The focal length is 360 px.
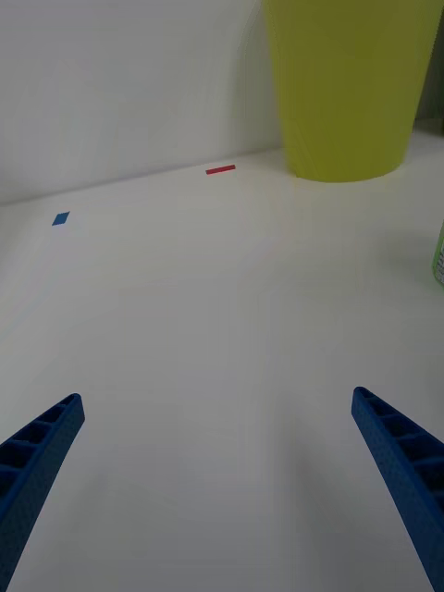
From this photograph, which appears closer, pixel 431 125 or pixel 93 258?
pixel 93 258

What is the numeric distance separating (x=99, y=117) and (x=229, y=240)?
1.027 feet

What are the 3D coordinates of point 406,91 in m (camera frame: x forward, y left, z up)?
(0.393, -0.203, 0.226)

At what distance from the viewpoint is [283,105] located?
44.5 centimetres

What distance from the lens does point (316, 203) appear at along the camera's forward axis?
16.88 inches

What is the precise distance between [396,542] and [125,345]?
21.5 centimetres

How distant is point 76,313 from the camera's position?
338mm

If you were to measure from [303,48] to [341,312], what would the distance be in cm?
28.4

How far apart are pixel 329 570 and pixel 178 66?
57.2 cm

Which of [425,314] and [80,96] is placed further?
[80,96]

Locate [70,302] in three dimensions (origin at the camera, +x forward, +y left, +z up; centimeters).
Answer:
(35.4, 14.6, -0.5)

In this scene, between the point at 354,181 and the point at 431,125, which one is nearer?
the point at 354,181

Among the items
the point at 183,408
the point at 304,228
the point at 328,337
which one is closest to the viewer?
the point at 183,408

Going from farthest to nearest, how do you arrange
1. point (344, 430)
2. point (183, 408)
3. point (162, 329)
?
point (162, 329), point (183, 408), point (344, 430)

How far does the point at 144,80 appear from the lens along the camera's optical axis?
51.0 cm

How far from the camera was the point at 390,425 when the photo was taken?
127mm

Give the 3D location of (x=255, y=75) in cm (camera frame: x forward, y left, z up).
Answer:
(52.3, -5.1, 32.3)

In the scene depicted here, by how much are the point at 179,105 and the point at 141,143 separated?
0.082m

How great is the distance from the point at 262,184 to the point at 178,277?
21.6 cm

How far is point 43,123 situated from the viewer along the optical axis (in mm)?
530

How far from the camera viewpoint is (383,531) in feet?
0.542

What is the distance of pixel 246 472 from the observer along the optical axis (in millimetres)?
196

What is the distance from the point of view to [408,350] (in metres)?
0.241
